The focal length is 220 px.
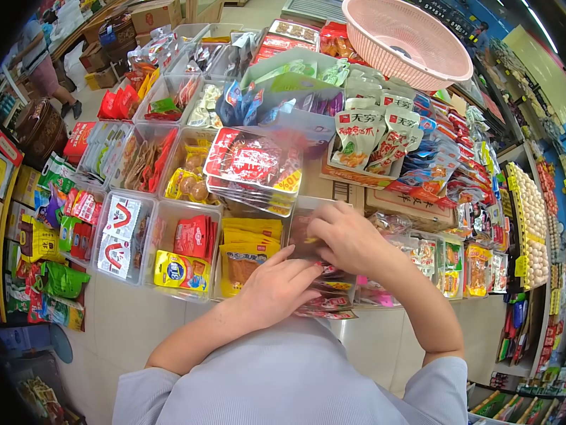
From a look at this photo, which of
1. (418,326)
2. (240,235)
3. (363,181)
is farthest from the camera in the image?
(240,235)

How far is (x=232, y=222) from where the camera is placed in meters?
0.430

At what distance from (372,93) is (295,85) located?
0.442 ft

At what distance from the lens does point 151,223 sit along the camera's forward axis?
405 millimetres

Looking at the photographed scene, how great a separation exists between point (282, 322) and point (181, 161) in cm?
47.7

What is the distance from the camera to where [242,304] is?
0.269m

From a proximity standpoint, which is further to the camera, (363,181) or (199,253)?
(199,253)

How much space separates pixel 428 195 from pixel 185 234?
552mm

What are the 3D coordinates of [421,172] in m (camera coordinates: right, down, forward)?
(0.268, -0.079, 0.356)

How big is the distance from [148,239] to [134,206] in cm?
9.0

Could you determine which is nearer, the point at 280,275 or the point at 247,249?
the point at 280,275

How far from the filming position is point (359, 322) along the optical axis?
4.848 ft

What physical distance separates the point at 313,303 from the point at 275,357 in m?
0.112

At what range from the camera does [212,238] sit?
0.432 meters

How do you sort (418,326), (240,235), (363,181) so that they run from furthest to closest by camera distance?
(240,235)
(363,181)
(418,326)

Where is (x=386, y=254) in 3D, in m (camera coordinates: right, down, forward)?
(0.135, 0.055, 0.258)

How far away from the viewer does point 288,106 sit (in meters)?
0.294

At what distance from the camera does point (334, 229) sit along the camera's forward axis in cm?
28.6

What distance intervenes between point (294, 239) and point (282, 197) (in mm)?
100

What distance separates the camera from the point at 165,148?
426 millimetres

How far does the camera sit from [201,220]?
0.447 meters

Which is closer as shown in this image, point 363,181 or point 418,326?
point 418,326

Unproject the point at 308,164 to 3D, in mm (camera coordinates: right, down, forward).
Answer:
(49, -94, 414)
